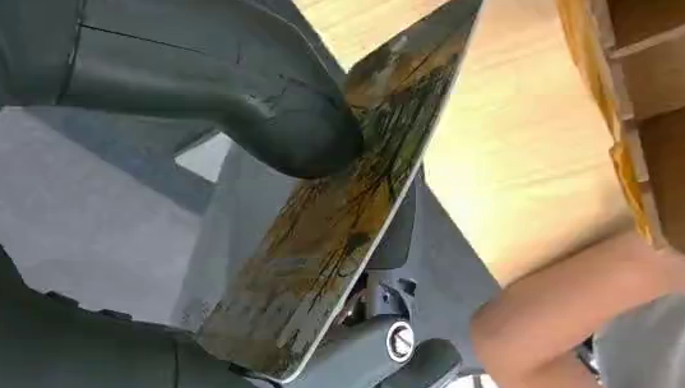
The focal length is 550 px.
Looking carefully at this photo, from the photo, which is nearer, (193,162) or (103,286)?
(193,162)

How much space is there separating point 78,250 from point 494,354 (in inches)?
71.76

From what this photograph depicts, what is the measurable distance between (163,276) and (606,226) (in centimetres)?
201.5

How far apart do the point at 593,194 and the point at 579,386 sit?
0.860ft

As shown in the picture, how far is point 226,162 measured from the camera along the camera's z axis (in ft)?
4.84

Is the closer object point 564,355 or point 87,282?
point 564,355

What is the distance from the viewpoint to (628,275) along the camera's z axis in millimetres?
472

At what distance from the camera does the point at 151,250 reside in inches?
80.16

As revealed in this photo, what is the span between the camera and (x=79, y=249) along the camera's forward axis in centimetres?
198.8

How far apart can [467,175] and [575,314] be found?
0.21 meters

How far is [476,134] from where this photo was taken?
0.35 metres

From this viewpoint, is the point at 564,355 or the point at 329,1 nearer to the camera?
the point at 329,1

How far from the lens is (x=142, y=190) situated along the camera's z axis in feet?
5.60

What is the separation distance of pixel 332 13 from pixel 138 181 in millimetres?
1520

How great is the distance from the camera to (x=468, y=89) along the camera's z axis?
0.32 meters

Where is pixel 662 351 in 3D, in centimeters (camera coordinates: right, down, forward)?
(41.0, 20.2, 69.6)

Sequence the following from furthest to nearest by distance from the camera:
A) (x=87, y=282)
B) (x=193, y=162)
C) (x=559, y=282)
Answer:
(x=87, y=282), (x=193, y=162), (x=559, y=282)

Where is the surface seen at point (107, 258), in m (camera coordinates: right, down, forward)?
(-0.887, 0.244, 2.066)

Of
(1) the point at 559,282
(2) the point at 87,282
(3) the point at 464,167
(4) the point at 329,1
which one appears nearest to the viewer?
(4) the point at 329,1

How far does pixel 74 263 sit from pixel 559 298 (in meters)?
1.99

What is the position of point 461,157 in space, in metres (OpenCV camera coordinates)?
(0.080, -0.024, 0.375)

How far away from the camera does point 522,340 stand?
1.774ft

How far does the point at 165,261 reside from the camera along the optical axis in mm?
2107
